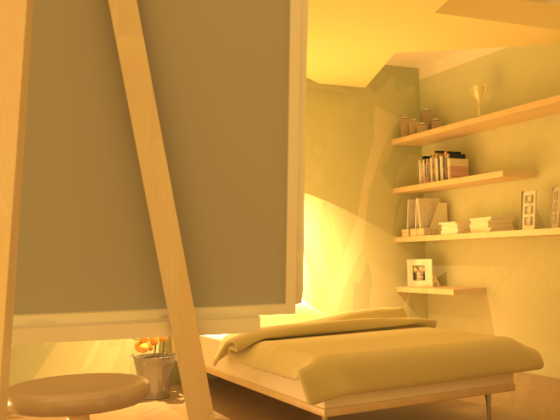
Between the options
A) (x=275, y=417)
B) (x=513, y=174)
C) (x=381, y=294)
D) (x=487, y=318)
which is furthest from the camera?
(x=381, y=294)

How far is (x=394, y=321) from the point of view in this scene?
421 centimetres

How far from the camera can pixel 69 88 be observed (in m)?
1.45

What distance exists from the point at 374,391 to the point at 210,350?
1482mm

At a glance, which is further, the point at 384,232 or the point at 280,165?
the point at 384,232

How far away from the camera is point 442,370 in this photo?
3.36 m

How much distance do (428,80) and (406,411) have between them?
310 centimetres

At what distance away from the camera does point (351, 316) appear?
4.44 meters

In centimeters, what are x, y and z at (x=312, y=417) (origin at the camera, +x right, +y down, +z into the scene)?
(17, 109, 397)

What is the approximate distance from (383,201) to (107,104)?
4747mm

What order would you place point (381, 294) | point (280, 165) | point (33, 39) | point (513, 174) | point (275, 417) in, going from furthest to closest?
point (381, 294) > point (513, 174) > point (275, 417) > point (280, 165) > point (33, 39)

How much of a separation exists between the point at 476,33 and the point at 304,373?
2.44 metres

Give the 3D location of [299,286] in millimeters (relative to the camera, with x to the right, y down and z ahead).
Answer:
(43, 162, 1596)

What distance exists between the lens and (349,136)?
19.6 ft

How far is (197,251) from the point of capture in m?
1.54

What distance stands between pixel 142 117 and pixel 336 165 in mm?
4558

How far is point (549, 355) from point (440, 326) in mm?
1197

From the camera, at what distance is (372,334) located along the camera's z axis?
12.9 ft

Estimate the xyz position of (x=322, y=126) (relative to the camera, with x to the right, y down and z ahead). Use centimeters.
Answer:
(34, -66, 588)

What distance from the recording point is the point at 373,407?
3.26 m

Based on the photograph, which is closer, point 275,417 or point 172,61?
point 172,61

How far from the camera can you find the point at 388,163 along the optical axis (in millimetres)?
6108

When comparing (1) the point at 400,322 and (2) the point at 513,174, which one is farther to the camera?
(2) the point at 513,174
